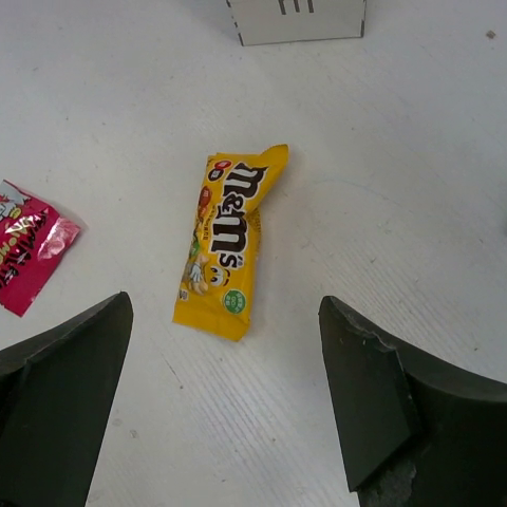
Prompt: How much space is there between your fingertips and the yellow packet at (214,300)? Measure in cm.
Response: Looks like 12.6 cm.

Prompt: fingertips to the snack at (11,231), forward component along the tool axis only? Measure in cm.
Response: 14.3 cm.

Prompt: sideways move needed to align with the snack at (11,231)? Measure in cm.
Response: 18.0 cm to the left or so.

